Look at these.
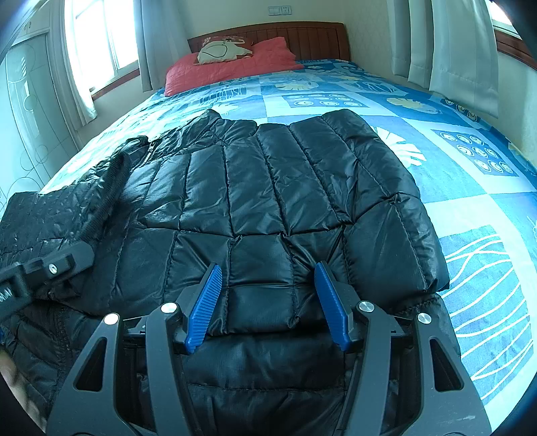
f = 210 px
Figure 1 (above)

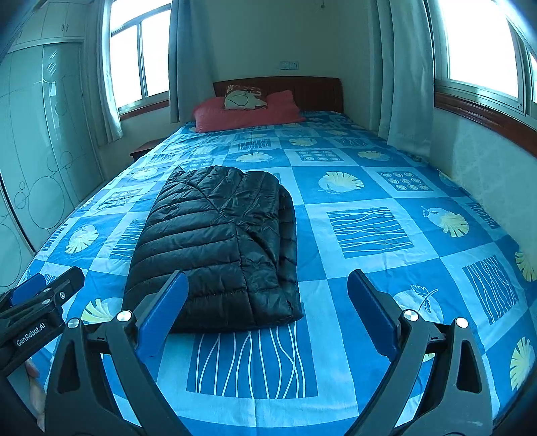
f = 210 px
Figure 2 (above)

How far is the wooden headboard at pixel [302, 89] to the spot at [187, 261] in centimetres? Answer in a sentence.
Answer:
Taking depth into account, the wooden headboard at pixel [302, 89] and the spot at [187, 261] are 184.6 centimetres apart.
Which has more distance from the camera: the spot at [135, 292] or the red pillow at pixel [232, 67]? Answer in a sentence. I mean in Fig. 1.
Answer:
Of the red pillow at pixel [232, 67] and the spot at [135, 292], the one sitting further away is the red pillow at pixel [232, 67].
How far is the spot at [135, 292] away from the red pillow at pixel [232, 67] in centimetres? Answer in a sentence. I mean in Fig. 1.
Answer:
The distance from the spot at [135, 292] to the red pillow at pixel [232, 67] is 119.5 centimetres.
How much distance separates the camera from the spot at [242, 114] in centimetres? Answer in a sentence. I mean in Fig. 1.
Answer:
The z-distance from the camera to the spot at [242, 114] is 35.5 centimetres.
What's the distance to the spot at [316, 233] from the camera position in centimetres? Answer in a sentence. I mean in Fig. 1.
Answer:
The range from the camera to the spot at [316, 233] is 12.3 centimetres.
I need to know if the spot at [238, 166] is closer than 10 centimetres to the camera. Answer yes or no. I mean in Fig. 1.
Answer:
no
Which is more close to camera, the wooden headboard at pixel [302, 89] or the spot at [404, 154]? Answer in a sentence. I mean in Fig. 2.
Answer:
The wooden headboard at pixel [302, 89] and the spot at [404, 154] differ in depth, and the closer of them is the spot at [404, 154].
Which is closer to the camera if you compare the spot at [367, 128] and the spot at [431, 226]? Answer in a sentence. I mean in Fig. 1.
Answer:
Of the spot at [367, 128] and the spot at [431, 226], the one in front from the camera's view is the spot at [431, 226].
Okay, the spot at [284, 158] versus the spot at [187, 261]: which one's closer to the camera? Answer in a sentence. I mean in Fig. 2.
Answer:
Of the spot at [187, 261] and the spot at [284, 158], the one nearer the lens is the spot at [187, 261].
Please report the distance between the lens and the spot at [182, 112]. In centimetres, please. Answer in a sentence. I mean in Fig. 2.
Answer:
Relative to the camera, the spot at [182, 112] sits at a depth of 161.7 centimetres.
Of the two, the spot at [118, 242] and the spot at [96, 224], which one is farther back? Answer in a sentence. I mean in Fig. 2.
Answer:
Of the spot at [118, 242] and the spot at [96, 224], the more remote from the camera is the spot at [96, 224].
